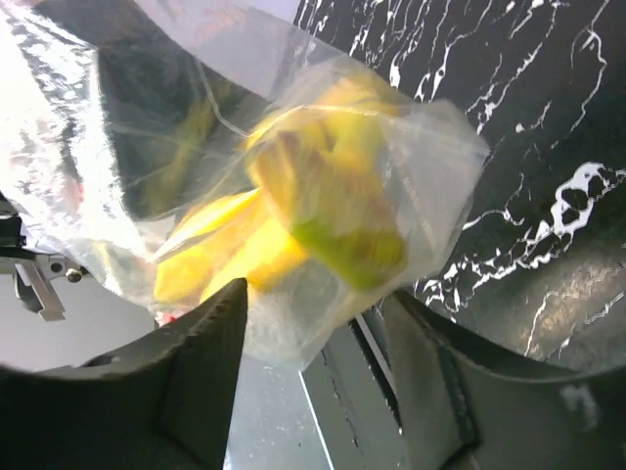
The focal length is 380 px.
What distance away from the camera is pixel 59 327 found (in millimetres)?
1810

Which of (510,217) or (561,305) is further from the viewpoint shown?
(510,217)

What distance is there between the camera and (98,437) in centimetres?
5.4

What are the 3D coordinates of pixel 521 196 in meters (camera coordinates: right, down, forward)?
(0.133, -0.028, 0.247)

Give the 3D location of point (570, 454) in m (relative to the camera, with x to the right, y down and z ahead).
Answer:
(0.029, 0.025, 0.044)

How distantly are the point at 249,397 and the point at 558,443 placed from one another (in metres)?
0.641

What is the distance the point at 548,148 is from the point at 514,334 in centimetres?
11.9

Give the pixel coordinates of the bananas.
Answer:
(245,245)

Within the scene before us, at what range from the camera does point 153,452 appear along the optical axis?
6.9 centimetres

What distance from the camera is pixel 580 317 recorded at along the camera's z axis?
8.29 inches

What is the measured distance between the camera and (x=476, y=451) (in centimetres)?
6.6

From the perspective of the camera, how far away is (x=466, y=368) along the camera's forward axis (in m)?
0.068

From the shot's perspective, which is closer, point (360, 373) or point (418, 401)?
point (418, 401)

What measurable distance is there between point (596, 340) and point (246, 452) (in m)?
0.569

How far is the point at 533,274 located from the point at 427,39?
225 mm

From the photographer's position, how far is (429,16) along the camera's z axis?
0.336m

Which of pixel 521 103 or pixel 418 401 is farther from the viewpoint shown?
pixel 521 103

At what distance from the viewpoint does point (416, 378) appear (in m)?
0.098
